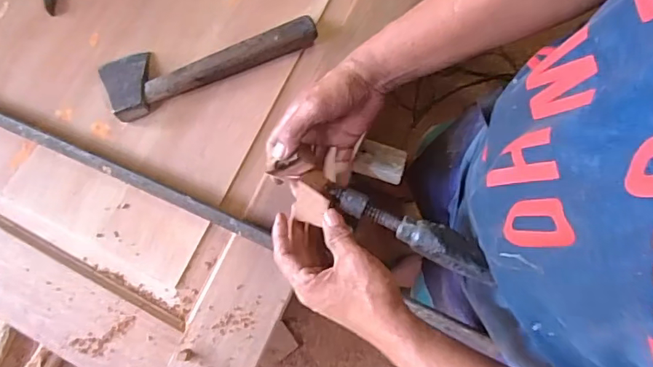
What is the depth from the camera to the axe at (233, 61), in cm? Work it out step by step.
Edges: (107, 97), (310, 17)
True size across the line of sight ≈ 31.6 cm
Size in pixels = √((310 − 107)² + (97 − 17)²) = 218 px
Focal length ≈ 490 px
Distance = focal length × true size ÷ size in pixels = 490 × 31.6 ÷ 218 = 71.0 cm
